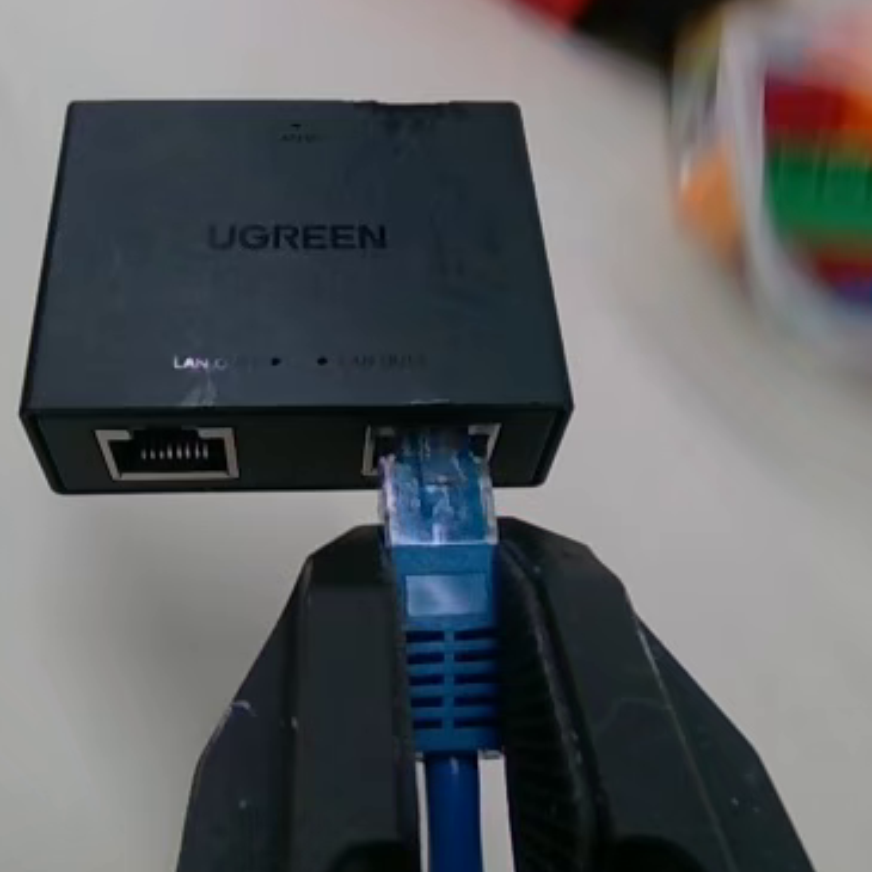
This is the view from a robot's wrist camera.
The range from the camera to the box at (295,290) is 10.1 centimetres.
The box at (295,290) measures 5.6 centimetres across.
